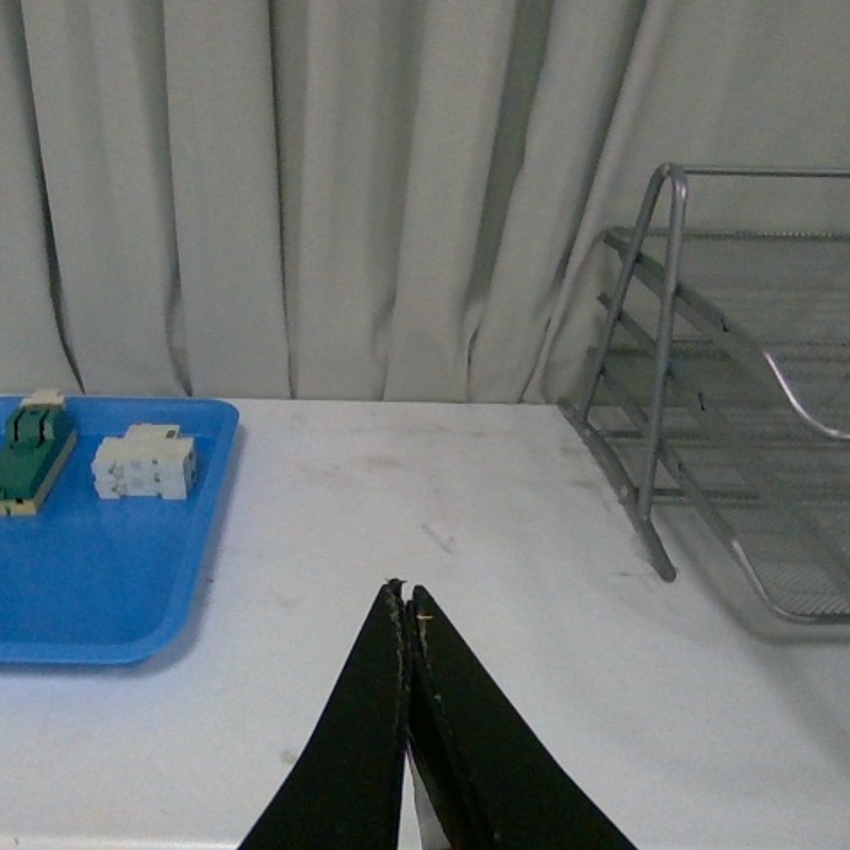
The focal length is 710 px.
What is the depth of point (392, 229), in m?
0.64
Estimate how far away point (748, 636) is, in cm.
46.2
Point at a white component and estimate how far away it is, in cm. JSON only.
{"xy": [149, 463], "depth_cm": 57.7}
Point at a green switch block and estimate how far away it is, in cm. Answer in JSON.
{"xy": [25, 470], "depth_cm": 58.0}
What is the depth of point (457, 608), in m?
0.48
